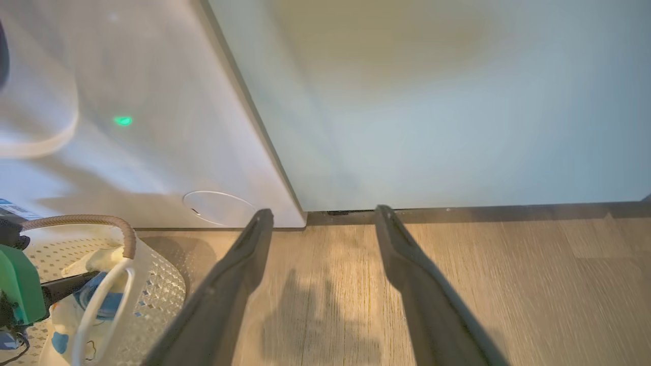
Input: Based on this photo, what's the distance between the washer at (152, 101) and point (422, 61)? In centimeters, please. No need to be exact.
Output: 21 centimeters
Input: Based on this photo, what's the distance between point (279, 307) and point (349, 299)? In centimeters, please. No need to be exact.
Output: 10 centimeters
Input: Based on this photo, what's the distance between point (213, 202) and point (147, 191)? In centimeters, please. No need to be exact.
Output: 9 centimeters
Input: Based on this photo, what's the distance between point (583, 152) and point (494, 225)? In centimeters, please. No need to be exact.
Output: 18 centimeters
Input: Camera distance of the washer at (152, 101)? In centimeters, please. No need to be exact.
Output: 20 centimeters
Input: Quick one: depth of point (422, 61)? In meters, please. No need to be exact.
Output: 0.16 meters
